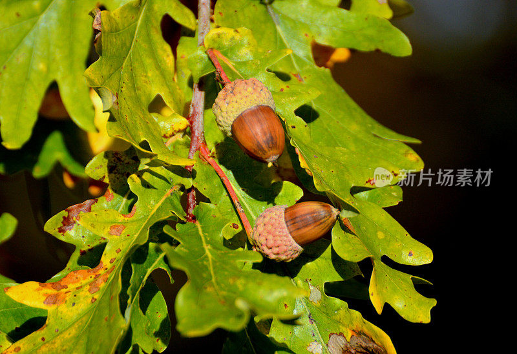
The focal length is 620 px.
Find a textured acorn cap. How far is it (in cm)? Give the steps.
Position in the image: (239, 101)
Edges: (215, 116), (264, 85)
Apparent span = sqrt((264 - 215)**2 + (116 - 85)**2) = 58 px
Actual span ~ 1.8 cm
Distance from the camera = focal length * actual span / apparent span = 620 * 1.8 / 58 = 19.2 cm
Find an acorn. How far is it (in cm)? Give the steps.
Position in the image: (291, 229)
Edges: (252, 245), (338, 210)
Apparent span = sqrt((338 - 252)**2 + (245 - 210)**2) = 93 px
Actual span ~ 2.8 cm
Distance from the camera = focal length * actual span / apparent span = 620 * 2.8 / 93 = 18.7 cm
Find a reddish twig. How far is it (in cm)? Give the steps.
Position in the image: (228, 187)
Edges: (202, 144), (251, 232)
Apparent span = sqrt((251 - 202)**2 + (232 - 144)**2) = 101 px
Actual span ~ 3.2 cm
Distance from the camera = focal length * actual span / apparent span = 620 * 3.2 / 101 = 19.6 cm
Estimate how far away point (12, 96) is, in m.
0.226
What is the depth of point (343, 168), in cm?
21.1
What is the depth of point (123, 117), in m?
0.186
